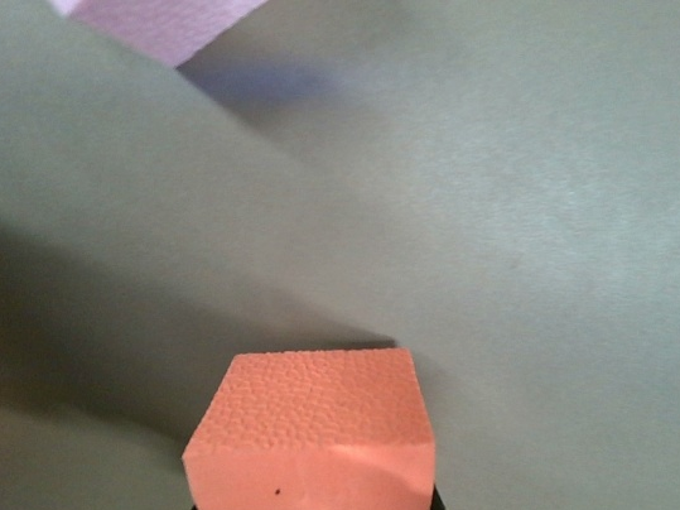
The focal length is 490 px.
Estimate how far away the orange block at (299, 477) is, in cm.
11.6
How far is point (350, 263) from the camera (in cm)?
16.6
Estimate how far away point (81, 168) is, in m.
0.15
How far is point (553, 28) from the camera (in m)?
0.14
